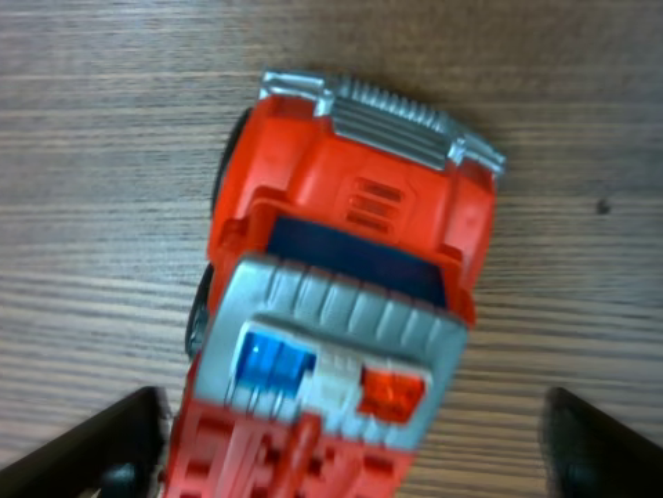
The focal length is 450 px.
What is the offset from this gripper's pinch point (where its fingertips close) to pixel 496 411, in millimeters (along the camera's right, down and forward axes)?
(58, 28, 71)

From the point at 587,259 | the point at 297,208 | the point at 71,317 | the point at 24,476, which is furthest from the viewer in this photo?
the point at 71,317

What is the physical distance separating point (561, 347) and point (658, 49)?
9.5cm

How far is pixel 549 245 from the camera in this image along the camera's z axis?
131 mm

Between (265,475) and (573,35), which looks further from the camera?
(573,35)

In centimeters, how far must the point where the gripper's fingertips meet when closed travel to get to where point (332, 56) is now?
8.4

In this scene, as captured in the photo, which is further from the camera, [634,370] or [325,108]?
[634,370]

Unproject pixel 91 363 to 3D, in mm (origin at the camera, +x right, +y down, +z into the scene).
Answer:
(-87, 42, 168)

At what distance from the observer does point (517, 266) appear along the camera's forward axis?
5.34 inches

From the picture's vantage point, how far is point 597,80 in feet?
0.356

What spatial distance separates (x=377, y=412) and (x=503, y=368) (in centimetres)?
10.0

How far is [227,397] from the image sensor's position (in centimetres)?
7.2

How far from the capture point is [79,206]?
0.452ft

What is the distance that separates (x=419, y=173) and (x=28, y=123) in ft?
0.360

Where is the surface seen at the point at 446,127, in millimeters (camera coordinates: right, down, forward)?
(26, -27, 98)

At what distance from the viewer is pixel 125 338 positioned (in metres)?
0.161

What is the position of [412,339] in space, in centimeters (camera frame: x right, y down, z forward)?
(1.3, 1.4, 7.0)

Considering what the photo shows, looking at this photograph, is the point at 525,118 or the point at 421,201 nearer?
the point at 421,201

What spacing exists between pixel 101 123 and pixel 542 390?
0.550 ft

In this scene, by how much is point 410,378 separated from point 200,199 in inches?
3.45

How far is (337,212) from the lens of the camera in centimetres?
8.3

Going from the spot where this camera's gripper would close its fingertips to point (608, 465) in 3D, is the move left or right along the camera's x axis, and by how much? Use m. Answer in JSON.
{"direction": "right", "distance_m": 0.041}

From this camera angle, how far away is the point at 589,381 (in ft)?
0.511

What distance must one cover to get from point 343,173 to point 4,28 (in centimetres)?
9.8

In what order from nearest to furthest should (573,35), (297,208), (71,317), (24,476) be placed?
(24,476) < (297,208) < (573,35) < (71,317)

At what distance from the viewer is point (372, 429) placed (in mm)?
74

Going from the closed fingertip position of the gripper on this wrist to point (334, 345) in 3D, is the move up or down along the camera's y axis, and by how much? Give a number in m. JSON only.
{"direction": "up", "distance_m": 0.019}
